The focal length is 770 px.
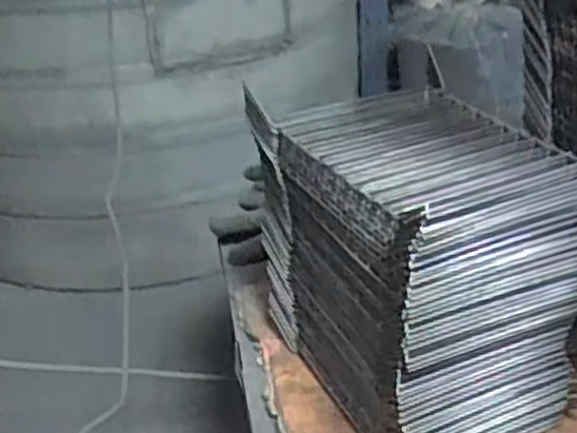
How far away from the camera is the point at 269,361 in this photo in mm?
842

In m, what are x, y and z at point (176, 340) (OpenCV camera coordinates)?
(-0.267, 0.299, 1.866)

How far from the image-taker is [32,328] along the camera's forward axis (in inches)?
70.93

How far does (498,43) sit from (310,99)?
1.658 ft

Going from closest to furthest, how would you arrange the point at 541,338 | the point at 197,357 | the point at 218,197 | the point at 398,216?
1. the point at 398,216
2. the point at 541,338
3. the point at 218,197
4. the point at 197,357

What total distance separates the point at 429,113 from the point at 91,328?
1259 millimetres

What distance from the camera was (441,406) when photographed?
648 mm

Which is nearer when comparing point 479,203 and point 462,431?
point 479,203

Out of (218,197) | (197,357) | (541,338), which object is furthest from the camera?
(197,357)

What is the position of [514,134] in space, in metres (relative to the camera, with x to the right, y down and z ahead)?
(0.207, -0.075, 0.692)

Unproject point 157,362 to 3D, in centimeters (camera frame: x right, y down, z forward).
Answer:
(-31.2, 35.1, 186.7)

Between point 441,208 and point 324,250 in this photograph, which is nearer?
point 441,208

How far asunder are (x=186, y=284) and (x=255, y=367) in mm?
965

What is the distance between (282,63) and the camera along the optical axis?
69.14 inches

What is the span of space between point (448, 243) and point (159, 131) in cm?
108.1

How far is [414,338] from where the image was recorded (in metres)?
0.58

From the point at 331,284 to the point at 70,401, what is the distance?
89.1 centimetres

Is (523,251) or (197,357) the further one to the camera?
(197,357)

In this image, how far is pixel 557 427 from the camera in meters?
0.72

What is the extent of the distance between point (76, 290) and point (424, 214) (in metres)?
1.34

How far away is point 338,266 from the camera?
0.67m

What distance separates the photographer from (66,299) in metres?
1.78

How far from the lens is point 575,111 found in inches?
30.38
